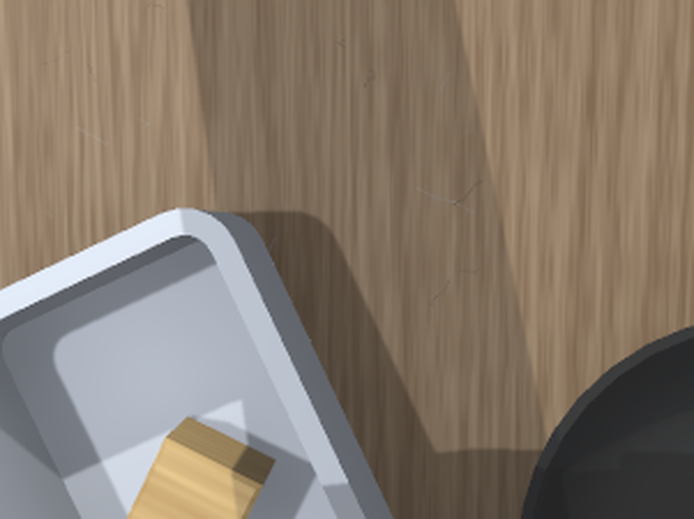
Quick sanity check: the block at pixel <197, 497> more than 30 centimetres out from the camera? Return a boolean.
False

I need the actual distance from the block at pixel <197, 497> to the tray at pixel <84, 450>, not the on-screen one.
4.9 centimetres.

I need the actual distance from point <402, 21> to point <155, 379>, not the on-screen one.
12.3 centimetres.

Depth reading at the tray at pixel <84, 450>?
25.6 centimetres.

